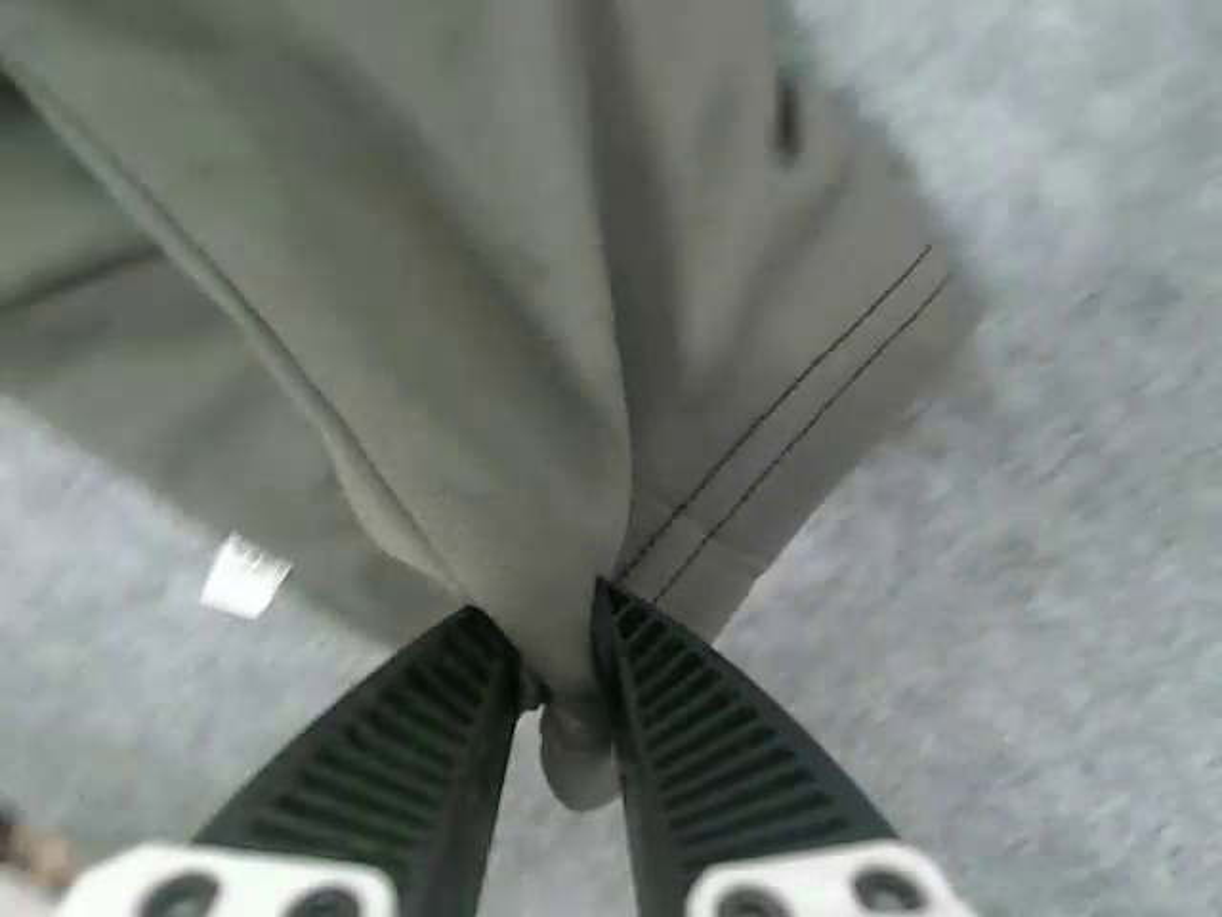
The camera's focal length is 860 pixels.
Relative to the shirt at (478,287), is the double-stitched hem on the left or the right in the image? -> right
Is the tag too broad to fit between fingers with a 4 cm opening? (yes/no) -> no
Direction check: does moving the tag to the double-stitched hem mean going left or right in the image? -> right
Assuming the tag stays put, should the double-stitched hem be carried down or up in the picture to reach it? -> down
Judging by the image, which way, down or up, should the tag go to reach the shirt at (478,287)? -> up
